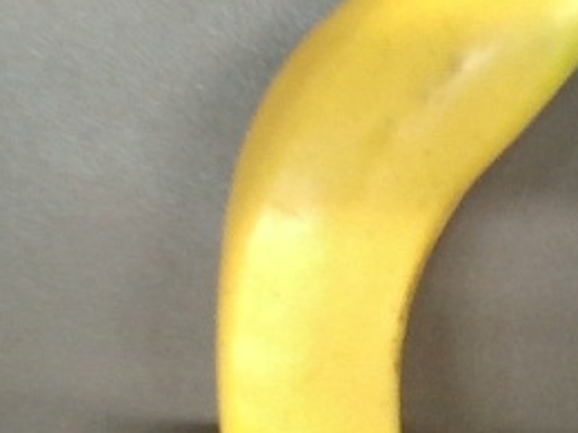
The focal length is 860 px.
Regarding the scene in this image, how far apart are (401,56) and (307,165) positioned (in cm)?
2.2

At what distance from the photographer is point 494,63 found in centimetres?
13.3

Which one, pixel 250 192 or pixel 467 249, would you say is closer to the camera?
pixel 250 192

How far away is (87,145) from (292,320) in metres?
0.067

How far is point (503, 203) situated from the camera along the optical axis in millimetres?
166

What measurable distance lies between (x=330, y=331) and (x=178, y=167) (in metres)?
0.056

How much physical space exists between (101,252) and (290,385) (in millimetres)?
62

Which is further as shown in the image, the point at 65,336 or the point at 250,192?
the point at 65,336

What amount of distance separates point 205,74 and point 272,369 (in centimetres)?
6.5

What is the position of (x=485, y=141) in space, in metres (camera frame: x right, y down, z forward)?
(0.032, -0.012, 0.136)

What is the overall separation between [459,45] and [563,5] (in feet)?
0.058

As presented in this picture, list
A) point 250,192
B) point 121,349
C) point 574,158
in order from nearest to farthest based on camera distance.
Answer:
point 250,192 → point 574,158 → point 121,349

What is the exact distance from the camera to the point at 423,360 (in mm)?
173

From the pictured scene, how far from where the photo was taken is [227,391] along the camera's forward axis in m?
0.143

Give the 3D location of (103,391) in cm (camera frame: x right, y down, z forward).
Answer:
(-4.0, 3.8, 18.7)

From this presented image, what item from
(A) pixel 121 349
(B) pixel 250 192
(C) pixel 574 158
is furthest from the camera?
(A) pixel 121 349

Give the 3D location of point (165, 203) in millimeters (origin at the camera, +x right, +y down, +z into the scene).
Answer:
(-25, -3, 179)

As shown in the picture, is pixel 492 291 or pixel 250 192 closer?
pixel 250 192

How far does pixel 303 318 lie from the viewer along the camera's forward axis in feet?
0.453

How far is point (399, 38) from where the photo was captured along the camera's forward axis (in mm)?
135

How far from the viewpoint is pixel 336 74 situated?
0.452 ft

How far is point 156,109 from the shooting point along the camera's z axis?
17.6 centimetres

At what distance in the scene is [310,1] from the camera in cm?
16.8
